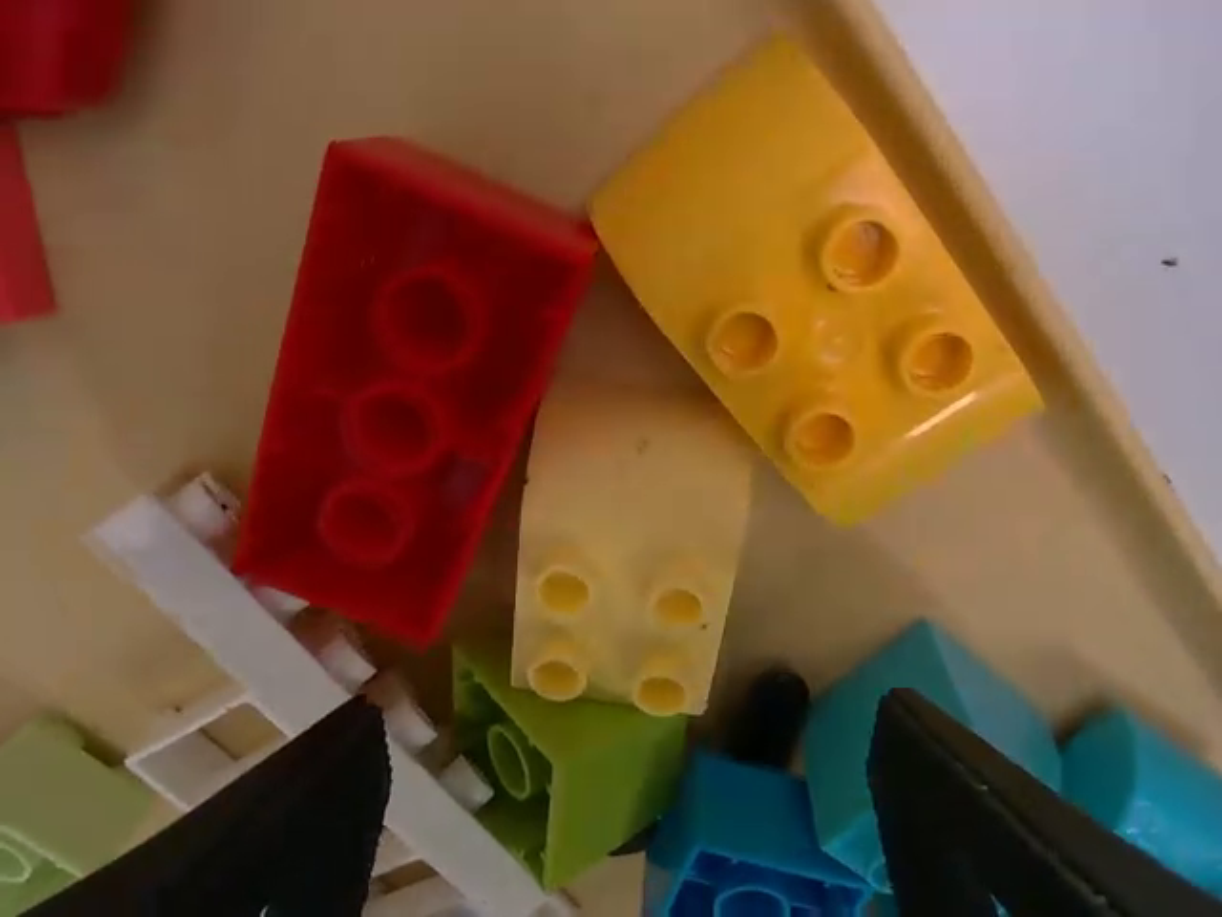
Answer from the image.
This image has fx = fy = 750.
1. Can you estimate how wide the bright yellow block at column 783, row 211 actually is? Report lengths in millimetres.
~32 millimetres
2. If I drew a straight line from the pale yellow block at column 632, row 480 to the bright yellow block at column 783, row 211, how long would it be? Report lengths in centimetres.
~4.2 centimetres
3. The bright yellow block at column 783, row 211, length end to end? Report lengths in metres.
~0.058 metres
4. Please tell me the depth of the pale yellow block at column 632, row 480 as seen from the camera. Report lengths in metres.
~0.108 metres
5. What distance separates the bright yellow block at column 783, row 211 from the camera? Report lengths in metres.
~0.086 metres
